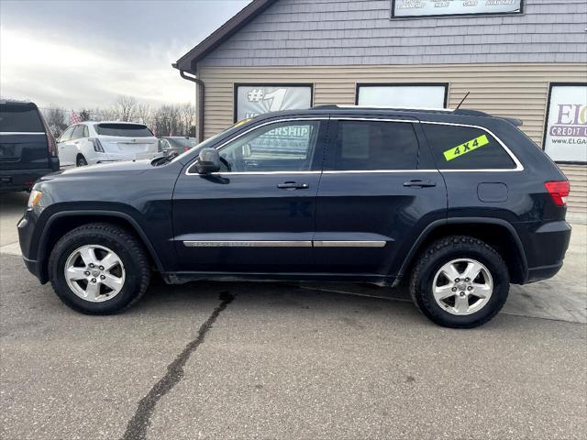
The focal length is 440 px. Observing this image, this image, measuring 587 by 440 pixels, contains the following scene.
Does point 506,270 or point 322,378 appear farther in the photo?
point 506,270

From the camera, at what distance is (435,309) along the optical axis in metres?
3.57

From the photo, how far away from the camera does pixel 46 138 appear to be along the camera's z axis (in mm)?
7699

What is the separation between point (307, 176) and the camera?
352 cm

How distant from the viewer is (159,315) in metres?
3.73

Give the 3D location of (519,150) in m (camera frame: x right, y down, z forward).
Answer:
(1.80, -0.55, 3.51)

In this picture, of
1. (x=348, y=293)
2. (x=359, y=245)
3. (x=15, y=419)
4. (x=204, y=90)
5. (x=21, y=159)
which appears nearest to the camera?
(x=15, y=419)

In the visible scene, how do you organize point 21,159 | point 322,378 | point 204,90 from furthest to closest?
point 204,90 → point 21,159 → point 322,378

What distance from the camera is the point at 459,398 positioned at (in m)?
2.65

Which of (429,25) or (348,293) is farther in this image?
(429,25)

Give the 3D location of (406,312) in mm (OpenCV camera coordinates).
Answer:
(1021, 831, 3982)

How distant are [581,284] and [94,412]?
4.93 meters

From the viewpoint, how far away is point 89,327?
3471mm

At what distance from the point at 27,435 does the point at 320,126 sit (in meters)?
2.79

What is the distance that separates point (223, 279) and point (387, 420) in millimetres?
1775

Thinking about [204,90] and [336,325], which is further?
[204,90]

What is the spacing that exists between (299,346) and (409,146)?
5.93 ft

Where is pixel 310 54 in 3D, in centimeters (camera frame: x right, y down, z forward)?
(35, -340, 906)

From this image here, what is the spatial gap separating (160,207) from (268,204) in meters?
0.86

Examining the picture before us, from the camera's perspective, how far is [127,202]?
350 cm

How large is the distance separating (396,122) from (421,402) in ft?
7.03

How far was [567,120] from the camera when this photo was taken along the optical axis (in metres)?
8.35

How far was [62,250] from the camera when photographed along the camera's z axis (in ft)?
11.6
